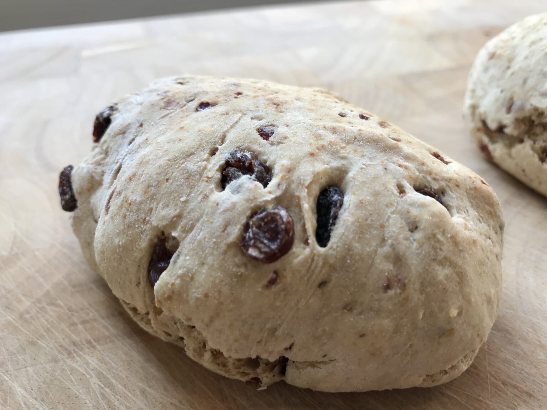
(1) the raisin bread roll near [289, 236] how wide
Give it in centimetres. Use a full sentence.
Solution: Side to side, the width of the raisin bread roll near [289, 236] is about 6.5 cm.
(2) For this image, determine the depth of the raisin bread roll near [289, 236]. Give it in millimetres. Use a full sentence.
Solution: In camera coordinates, the raisin bread roll near [289, 236] has a depth of 143 mm.
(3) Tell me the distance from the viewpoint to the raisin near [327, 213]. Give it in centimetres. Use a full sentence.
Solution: From the viewpoint of this photo, the raisin near [327, 213] is 15.0 cm away.
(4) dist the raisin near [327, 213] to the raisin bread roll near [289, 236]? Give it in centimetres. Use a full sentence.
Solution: In the real scene, the raisin near [327, 213] and the raisin bread roll near [289, 236] are separated by 1.2 cm, point to point.
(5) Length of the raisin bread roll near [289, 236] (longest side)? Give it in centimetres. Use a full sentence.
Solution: At its longest, the raisin bread roll near [289, 236] measures roughly 9.8 cm.
